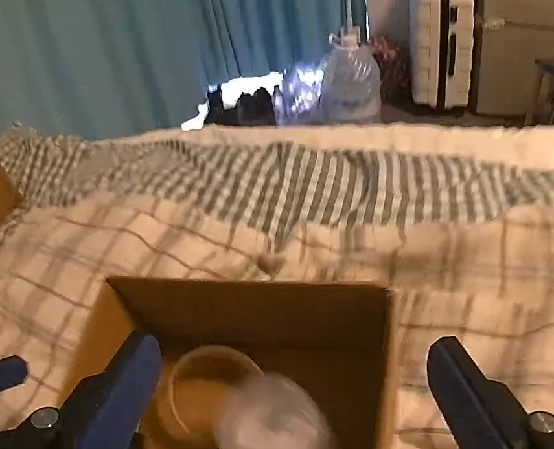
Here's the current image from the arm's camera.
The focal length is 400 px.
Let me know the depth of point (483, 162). 45.5 centimetres
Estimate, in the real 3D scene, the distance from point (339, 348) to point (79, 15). 134.7 centimetres
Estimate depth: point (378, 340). 28.7 centimetres
